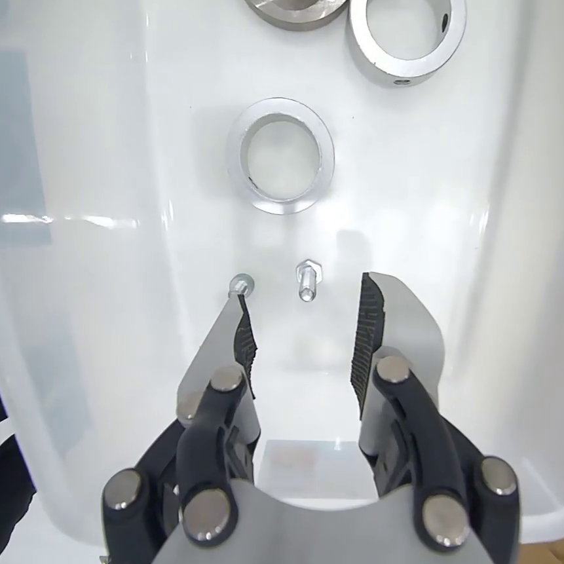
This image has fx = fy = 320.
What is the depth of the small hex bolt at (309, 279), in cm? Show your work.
Real size ≈ 2.4 cm
Edges: (309, 259), (309, 301)
Apparent size = 301 - 259 = 42 px
Distance from the camera = focal length × real size / apparent size = 320 × 2.4 / 42 = 18.3 cm
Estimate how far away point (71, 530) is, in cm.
10.5
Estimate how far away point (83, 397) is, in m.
0.127
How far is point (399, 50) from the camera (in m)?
0.137
